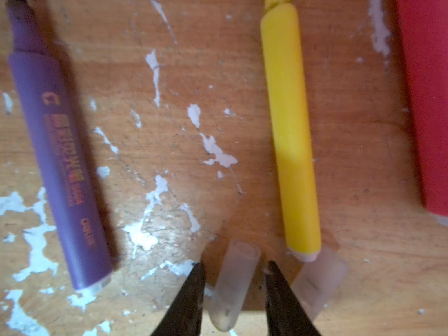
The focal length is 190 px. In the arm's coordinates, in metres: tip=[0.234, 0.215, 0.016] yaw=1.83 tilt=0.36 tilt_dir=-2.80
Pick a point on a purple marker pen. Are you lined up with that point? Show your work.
Purple marker pen: pixel (35, 68)
Spot straight below the gripper: (233, 271)
Gap right in the picture ≈ -0.077 m
Gap up in the picture ≈ 0.088 m
Picture right, in the arm's axes = (cos(yaw), sin(yaw)) = (cos(1.83), sin(1.83)) = (-0.256, 0.967)
Picture up, in the arm's axes = (-sin(yaw), cos(yaw)) = (-0.967, -0.256)
Move = gap right × picture right + gap up × picture up = -0.077 × (-0.256, 0.967) + 0.088 × (-0.967, -0.256) = (-0.065, -0.097) m
Target = tip + move = (0.234, 0.215) + (-0.065, -0.097) = (0.169, 0.118) m
Length of the move = √((-0.065)² + (-0.097)²) = 0.117 m
Lined up (within 0.02 m)? 0.117 ≥ 0.02, so no
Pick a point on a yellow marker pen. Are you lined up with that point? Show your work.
Yellow marker pen: pixel (279, 26)
Spot straight below the gripper: (233, 271)
Gap right in the picture ≈ 0.019 m
Gap up in the picture ≈ 0.102 m
Picture right, in the arm's axes = (cos(yaw), sin(yaw)) = (cos(1.83), sin(1.83)) = (-0.256, 0.967)
Picture up, in the arm's axes = (-sin(yaw), cos(yaw)) = (-0.967, -0.256)
Move = gap right × picture right + gap up × picture up = 0.019 × (-0.256, 0.967) + 0.102 × (-0.967, -0.256) = (-0.103, -0.008) m
Target = tip + move = (0.234, 0.215) + (-0.103, -0.008) = (0.131, 0.207) m
Length of the move = √((-0.103)² + (-0.008)²) = 0.103 m
Lined up (within 0.02 m)? 0.103 ≥ 0.02, so no
